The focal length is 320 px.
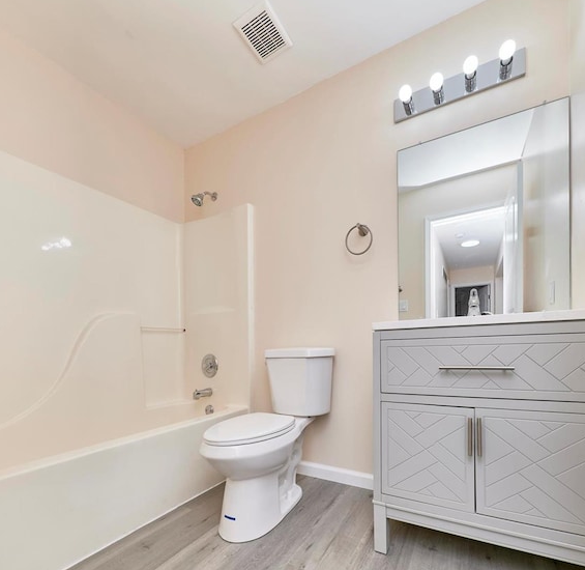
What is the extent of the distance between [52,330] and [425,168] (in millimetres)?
2183

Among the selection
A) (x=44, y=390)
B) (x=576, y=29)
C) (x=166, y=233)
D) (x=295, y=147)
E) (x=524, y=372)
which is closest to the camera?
(x=524, y=372)

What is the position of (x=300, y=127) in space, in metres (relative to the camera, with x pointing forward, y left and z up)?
(2.14, -0.06, 1.02)

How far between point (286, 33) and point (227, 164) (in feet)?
3.13

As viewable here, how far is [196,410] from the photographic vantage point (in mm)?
2330

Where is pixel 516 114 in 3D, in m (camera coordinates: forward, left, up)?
(1.46, -1.03, 0.78)

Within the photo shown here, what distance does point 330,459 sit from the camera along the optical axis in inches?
71.1

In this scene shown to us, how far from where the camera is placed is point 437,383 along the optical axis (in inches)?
43.0

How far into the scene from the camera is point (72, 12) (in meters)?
1.70

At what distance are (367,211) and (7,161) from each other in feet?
6.17

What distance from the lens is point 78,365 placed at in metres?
1.87

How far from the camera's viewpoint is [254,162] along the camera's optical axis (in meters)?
2.33

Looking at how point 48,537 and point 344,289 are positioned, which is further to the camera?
point 344,289

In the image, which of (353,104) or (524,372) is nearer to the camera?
(524,372)

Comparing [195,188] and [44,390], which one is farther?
[195,188]

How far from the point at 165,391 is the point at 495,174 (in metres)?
2.45

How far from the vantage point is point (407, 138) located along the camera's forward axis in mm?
1747

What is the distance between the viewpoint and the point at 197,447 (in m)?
1.69

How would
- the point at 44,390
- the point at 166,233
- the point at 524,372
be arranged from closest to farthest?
the point at 524,372
the point at 44,390
the point at 166,233

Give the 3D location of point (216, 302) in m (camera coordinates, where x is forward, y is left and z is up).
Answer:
(2.37, 0.55, -0.13)

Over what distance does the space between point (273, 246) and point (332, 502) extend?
1.51m

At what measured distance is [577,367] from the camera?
0.88 metres

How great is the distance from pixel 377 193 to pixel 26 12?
199cm
